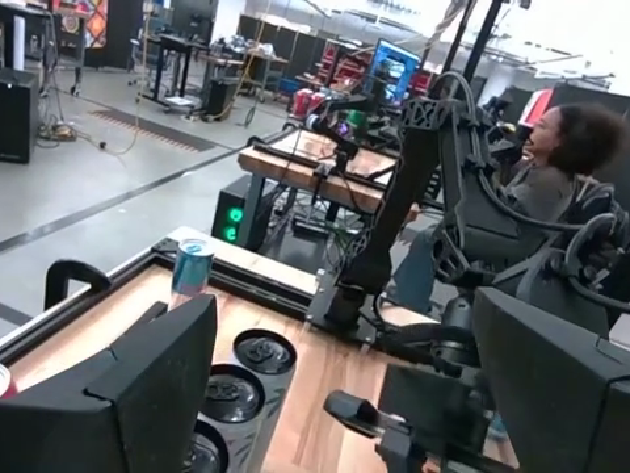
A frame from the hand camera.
Query: The point at (x=246, y=217) or the point at (x=452, y=196), farther from camera?
Result: The point at (x=246, y=217)
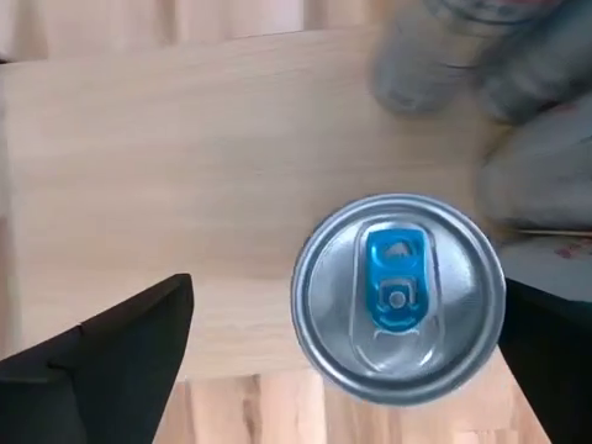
Query: The point at (x=452, y=82) or the point at (x=374, y=189), farther from camera?
Result: The point at (x=374, y=189)
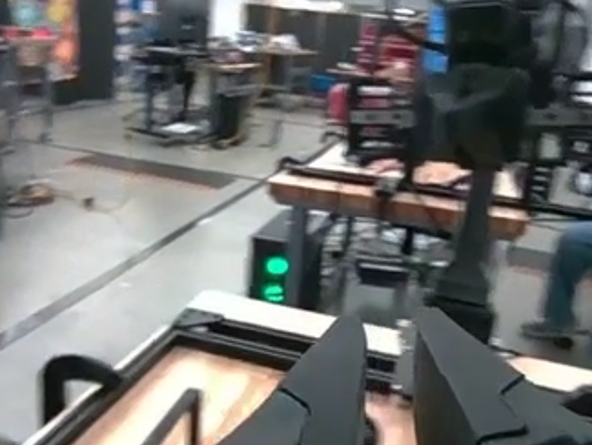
Query: The point at (x=509, y=230) or the point at (x=305, y=139), farther from camera?
Result: The point at (x=305, y=139)
